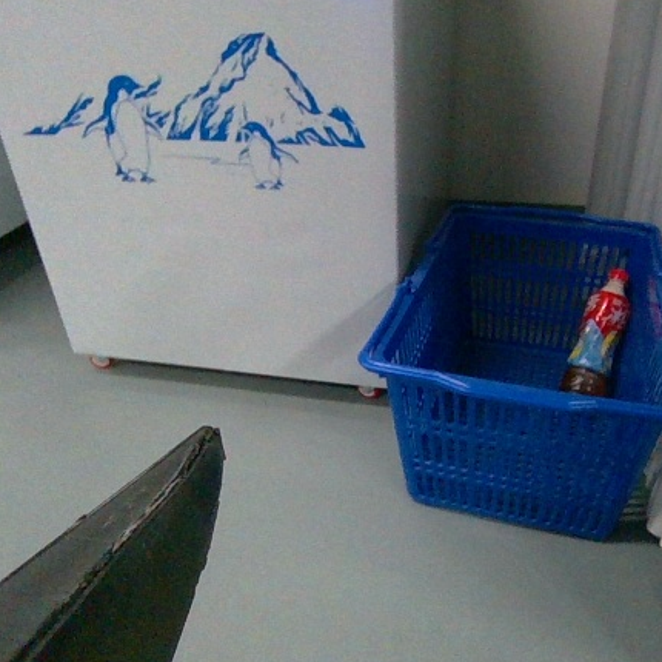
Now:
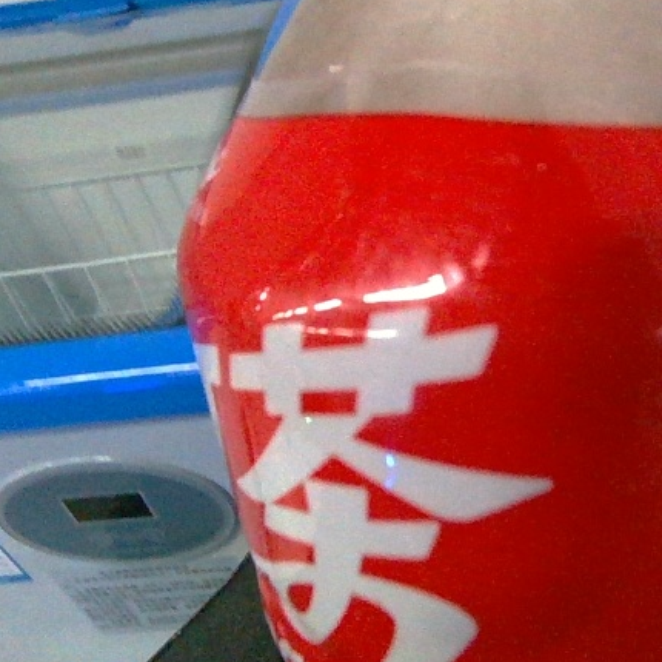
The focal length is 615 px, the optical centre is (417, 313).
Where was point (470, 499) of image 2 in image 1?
out of view
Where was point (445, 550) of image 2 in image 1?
out of view
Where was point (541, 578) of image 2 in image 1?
out of view
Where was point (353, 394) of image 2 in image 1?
out of view
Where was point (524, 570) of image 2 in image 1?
out of view
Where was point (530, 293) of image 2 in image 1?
out of view
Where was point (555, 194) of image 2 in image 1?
out of view
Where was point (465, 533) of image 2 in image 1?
out of view
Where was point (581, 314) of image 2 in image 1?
out of view
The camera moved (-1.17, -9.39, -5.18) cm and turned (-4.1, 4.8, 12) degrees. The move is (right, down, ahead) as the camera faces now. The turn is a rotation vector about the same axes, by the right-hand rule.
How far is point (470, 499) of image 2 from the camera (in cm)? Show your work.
Match in image 1: out of view, so can't triangulate
Depth by eye ≈ 7.2 cm
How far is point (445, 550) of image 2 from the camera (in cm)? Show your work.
Match in image 1: out of view, so can't triangulate
Depth by eye ≈ 7.2 cm
